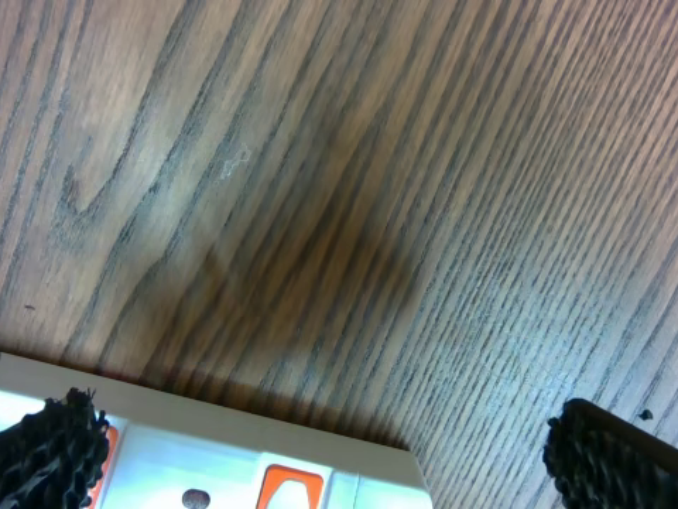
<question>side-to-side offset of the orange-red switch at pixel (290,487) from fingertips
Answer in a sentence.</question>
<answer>The sideways correction needed to align the end effector with the orange-red switch at pixel (290,487) is 0.012 metres to the left.</answer>
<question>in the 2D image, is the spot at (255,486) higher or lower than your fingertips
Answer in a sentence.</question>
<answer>The spot at (255,486) is lower in the 2D image.</answer>
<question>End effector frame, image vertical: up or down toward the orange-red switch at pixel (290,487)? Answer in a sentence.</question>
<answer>In the wrist camera frame, the gripper points at the orange-red switch at pixel (290,487) by going down.</answer>
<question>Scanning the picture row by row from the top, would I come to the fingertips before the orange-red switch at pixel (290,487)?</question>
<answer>Yes.</answer>
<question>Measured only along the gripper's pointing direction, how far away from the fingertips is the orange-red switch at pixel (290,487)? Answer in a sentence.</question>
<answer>The forward distance from the fingertips along the approach axis to the orange-red switch at pixel (290,487) is 0.011 metres.</answer>
